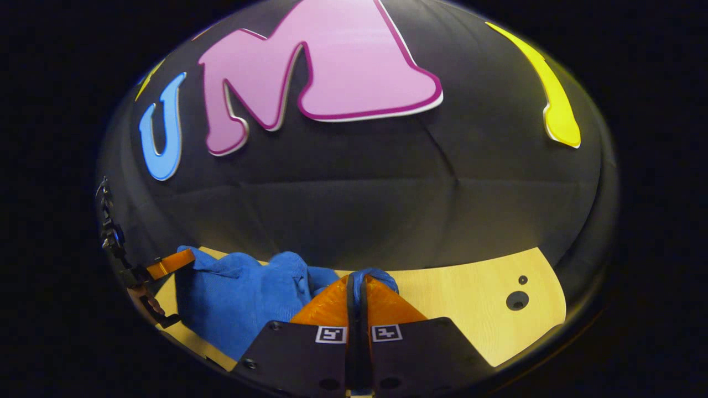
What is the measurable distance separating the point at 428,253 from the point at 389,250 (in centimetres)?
7.5

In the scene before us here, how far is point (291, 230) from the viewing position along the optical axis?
0.297 m

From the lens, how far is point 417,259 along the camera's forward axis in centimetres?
30.8

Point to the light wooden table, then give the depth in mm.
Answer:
(470,309), 204 mm

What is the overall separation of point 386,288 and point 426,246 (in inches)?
8.05

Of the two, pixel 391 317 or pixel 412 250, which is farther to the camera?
pixel 412 250

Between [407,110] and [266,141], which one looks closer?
[407,110]

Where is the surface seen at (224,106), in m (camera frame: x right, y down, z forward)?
(-0.182, -0.153, 0.160)

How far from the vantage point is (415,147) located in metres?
0.183

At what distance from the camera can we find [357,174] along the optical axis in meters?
0.213

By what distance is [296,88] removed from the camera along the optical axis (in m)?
0.150

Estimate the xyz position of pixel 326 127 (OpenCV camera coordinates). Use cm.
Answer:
(-3.2, -9.5, 17.9)

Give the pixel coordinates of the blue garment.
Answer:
[238, 304]

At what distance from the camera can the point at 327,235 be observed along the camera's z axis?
0.954 ft

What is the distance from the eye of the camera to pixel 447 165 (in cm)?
18.9

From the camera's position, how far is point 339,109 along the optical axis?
0.162 metres

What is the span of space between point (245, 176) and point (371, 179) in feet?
0.628

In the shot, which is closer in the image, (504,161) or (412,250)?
(504,161)

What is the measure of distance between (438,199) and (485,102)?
16.2cm
